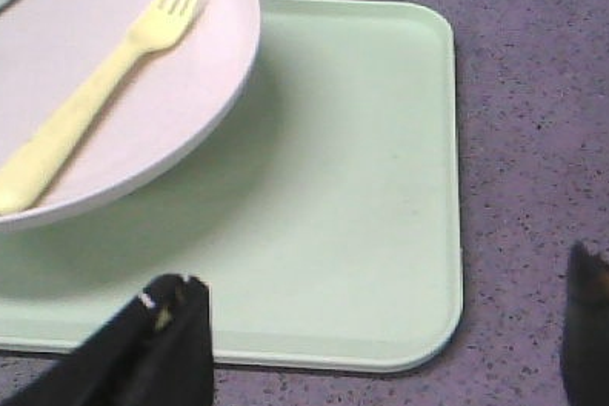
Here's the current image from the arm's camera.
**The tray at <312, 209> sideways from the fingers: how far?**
Left 1.3 in.

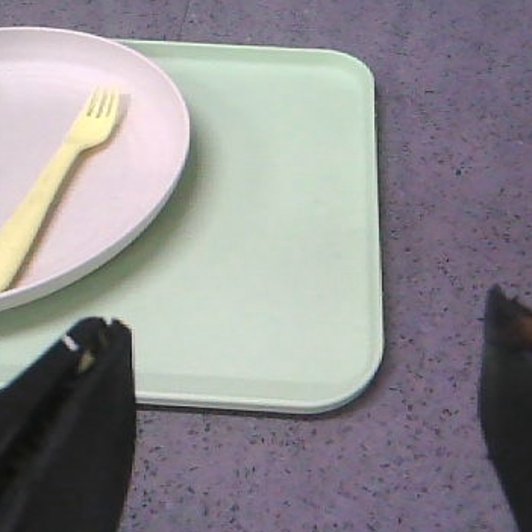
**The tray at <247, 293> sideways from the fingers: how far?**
Left 0.9 in.

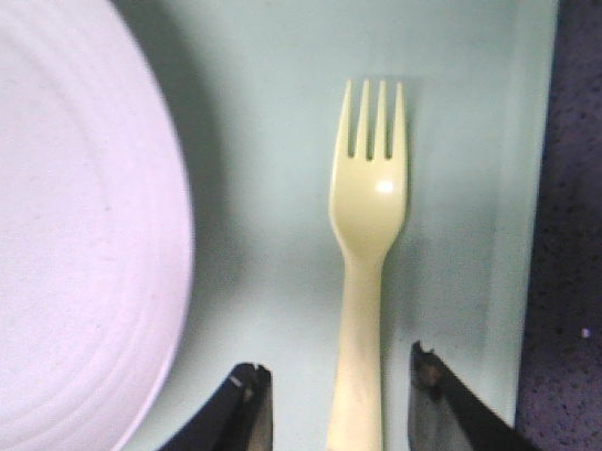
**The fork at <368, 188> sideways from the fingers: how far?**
Right 0.4 in.

